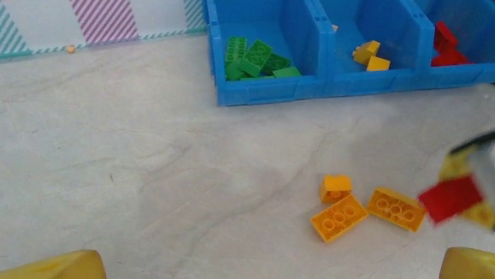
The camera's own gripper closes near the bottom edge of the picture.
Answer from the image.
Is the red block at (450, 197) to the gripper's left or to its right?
Going by the photo, right.
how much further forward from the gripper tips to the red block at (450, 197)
It's 18 cm.
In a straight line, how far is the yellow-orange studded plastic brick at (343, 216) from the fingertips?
31 cm in a straight line.
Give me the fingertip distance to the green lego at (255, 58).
It measures 43 cm.
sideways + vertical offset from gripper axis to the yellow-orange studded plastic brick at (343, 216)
Move 9 cm to the right and 18 cm down.
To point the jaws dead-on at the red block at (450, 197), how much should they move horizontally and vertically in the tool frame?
The in-plane displacement from the gripper axis to the red block at (450, 197) amounts to 16 cm to the right and 11 cm down.
